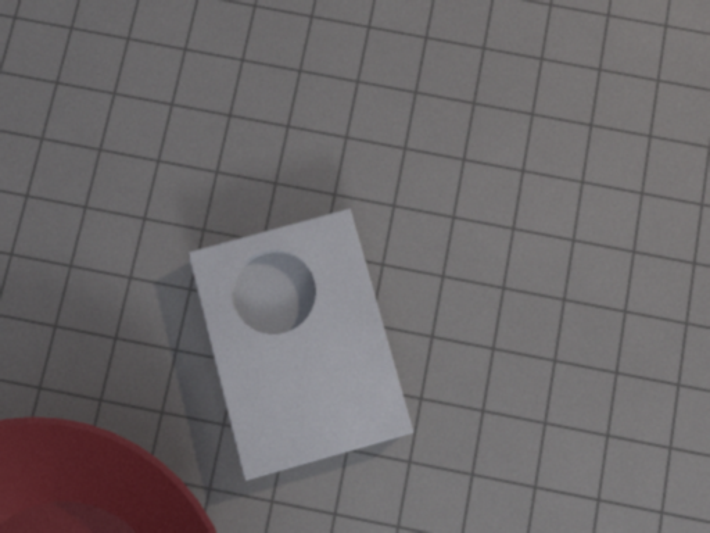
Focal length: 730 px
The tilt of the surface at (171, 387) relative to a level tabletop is 0°.
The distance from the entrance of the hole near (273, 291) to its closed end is 0.7 cm.
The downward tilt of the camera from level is 82°.
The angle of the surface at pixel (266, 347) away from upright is 90°.
